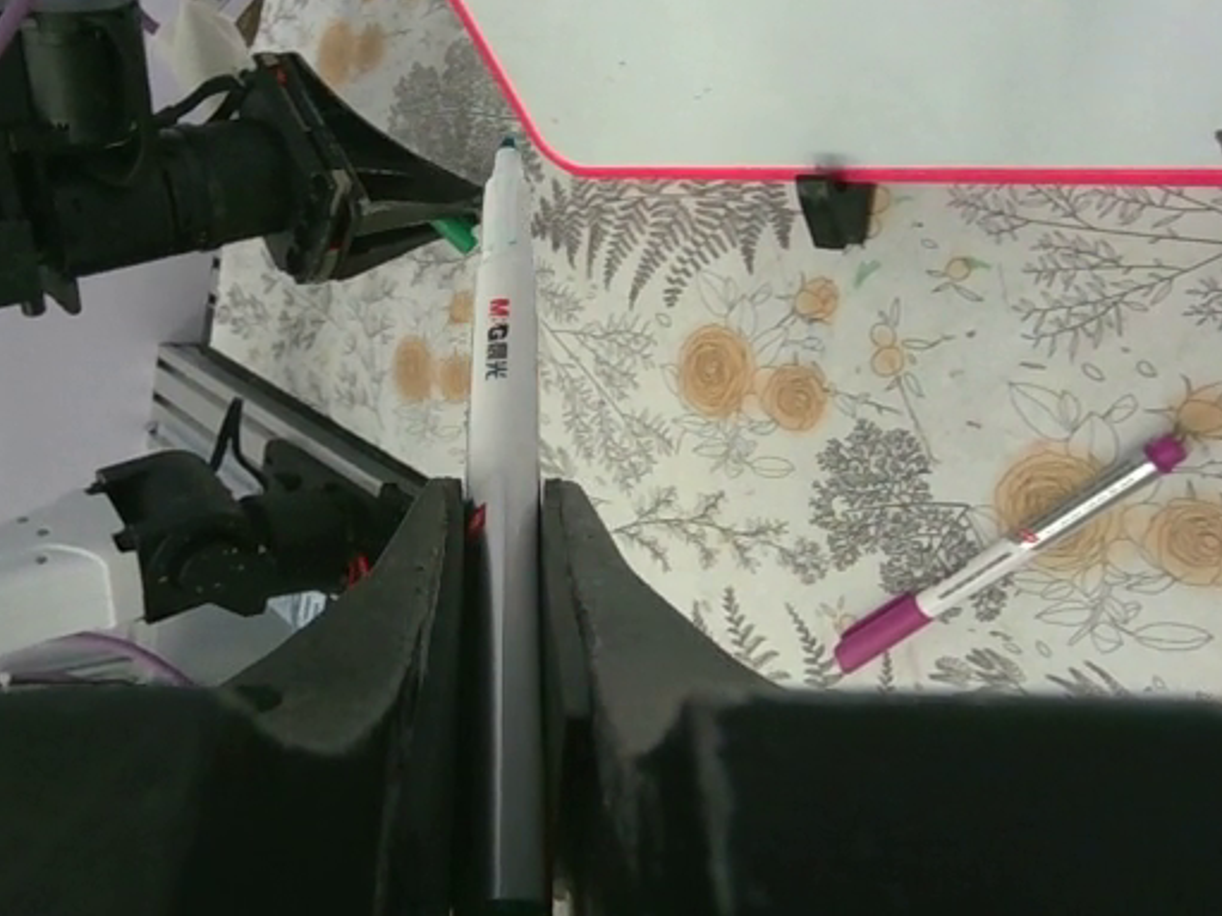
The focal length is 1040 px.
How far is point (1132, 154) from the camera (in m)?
0.296
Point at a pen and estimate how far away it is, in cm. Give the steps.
Pixel: (921, 606)
Opposite edges: (834, 659), (1181, 442)
Size in the image = sqrt((1181 - 834)^2 + (659 - 442)^2) = 409 px
True size ≈ 14.3 cm
Depth = focal length * true size / size in the image = 1040 * 14.3 / 409 = 36.4 cm
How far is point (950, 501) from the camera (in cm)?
36.6
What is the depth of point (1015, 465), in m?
0.350
